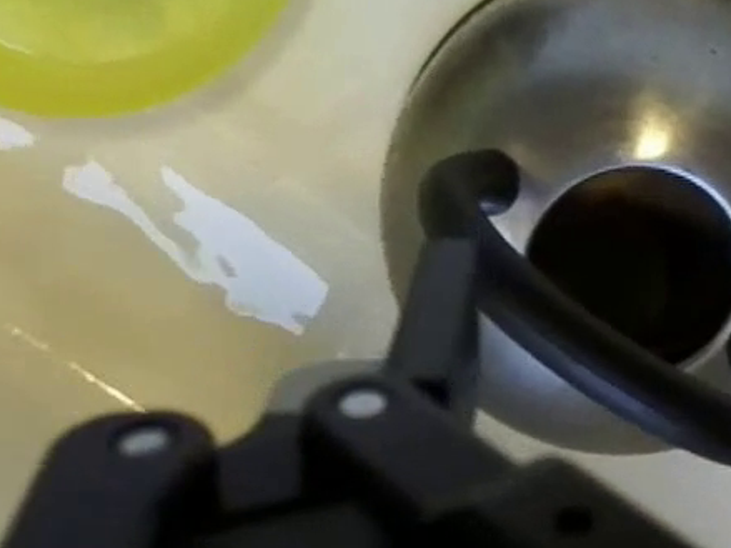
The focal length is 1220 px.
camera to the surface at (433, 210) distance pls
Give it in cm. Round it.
35 cm

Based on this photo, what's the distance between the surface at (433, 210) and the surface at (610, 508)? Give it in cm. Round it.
25 cm

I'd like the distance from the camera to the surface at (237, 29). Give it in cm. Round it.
46 cm

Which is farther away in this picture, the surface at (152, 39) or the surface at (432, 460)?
the surface at (152, 39)

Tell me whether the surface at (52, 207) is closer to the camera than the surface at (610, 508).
no

